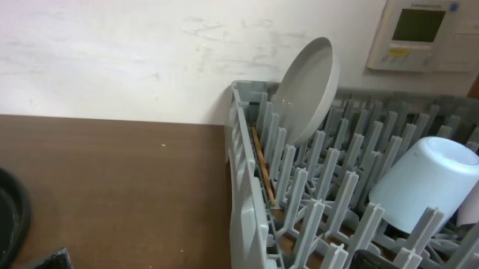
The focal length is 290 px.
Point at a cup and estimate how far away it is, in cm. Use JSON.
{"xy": [431, 179], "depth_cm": 26.5}
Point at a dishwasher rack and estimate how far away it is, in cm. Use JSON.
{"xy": [316, 212], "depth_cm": 25.4}
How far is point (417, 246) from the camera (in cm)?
26.8
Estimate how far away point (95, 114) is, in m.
0.612
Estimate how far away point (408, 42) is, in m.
0.529
